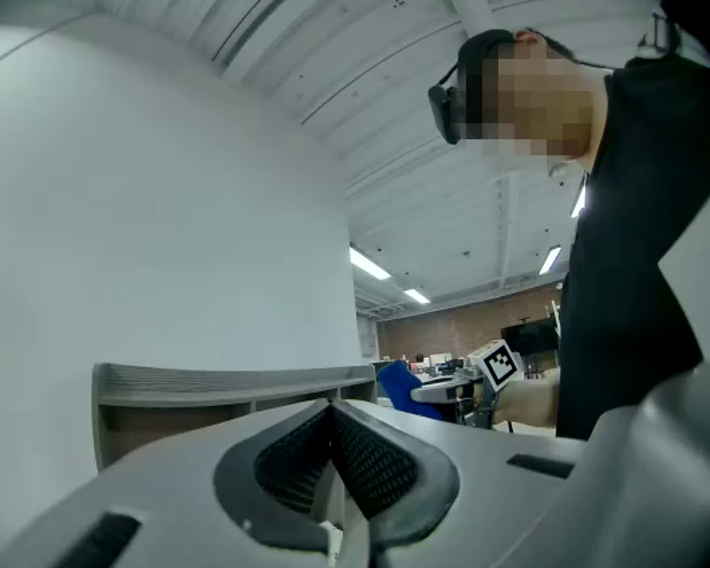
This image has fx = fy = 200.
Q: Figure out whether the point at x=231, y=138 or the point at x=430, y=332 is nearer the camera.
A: The point at x=231, y=138.
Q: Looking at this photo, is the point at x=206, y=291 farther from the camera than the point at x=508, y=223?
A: No.
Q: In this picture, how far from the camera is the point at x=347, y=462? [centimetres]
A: 8.1 cm.
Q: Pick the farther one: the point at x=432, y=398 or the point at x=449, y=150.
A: The point at x=449, y=150.
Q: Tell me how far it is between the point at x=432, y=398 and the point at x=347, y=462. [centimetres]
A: 29.3 cm.
